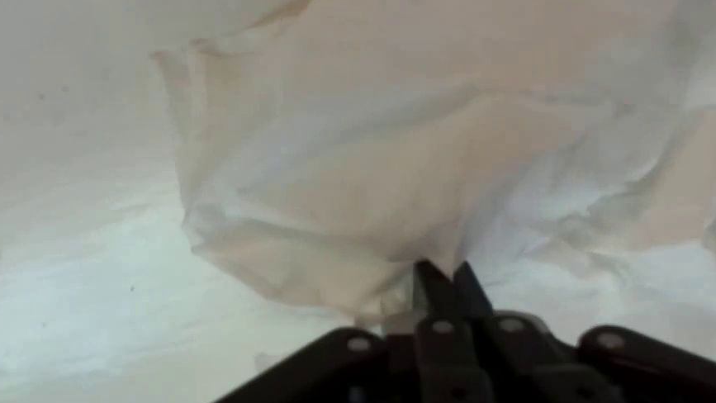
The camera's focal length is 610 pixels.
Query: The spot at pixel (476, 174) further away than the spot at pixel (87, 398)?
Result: no
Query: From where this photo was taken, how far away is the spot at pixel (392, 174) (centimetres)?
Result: 16.4 cm
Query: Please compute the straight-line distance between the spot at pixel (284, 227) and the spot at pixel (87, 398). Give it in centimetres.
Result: 13.6 cm
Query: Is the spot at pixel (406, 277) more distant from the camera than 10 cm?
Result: yes
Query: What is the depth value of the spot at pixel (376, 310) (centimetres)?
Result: 17.4 cm
